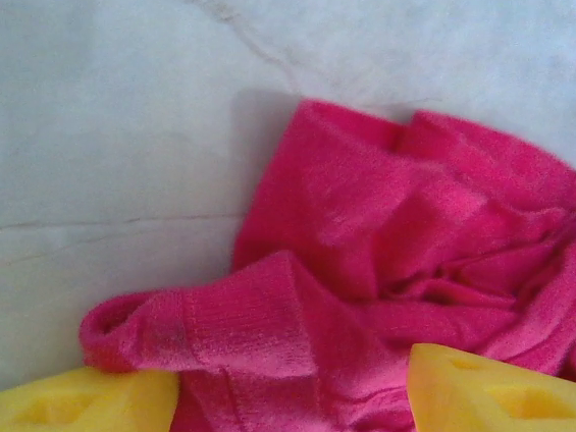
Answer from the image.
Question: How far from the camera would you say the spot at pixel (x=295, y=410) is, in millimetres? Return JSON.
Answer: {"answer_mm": 86}

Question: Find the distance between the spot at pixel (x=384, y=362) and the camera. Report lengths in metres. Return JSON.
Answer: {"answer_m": 0.091}

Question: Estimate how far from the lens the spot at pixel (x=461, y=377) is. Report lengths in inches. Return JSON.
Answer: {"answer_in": 2.8}

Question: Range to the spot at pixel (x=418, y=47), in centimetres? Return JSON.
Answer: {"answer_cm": 9.8}

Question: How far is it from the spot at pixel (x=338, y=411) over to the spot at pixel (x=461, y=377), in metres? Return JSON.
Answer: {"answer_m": 0.032}

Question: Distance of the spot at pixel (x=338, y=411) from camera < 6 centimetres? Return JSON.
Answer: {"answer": false}

